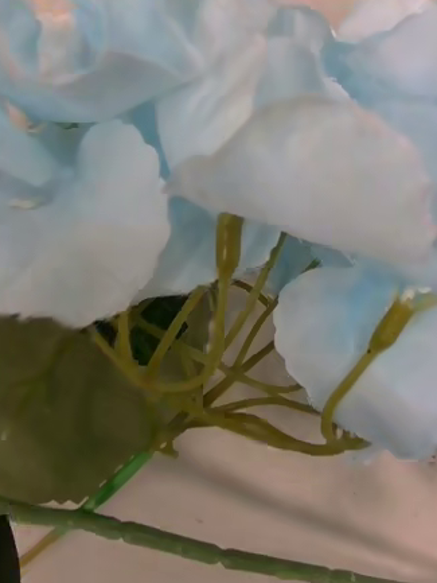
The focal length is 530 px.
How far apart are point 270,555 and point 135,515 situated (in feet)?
0.15

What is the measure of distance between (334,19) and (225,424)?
0.381 feet

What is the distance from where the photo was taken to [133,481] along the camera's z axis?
16.6 cm

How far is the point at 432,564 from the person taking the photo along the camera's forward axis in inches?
6.54

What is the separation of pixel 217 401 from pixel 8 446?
0.07 metres

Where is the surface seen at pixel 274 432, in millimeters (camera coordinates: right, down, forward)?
(17, 42, 159)

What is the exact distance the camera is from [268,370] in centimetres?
15.4

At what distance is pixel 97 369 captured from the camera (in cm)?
15.6

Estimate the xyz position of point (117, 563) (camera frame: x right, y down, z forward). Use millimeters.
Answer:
(-32, 87, 173)

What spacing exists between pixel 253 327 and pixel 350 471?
0.178 feet

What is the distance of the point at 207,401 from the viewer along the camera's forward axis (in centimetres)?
15.7

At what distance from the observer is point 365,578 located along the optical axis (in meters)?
0.17

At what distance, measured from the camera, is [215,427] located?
160 mm

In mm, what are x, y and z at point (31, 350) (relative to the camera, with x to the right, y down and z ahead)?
(-54, 17, 155)

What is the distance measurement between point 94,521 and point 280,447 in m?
0.06

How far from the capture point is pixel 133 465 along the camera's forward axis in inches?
6.47

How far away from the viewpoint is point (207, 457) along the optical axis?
0.532 ft

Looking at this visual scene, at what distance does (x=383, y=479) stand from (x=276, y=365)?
0.05 m
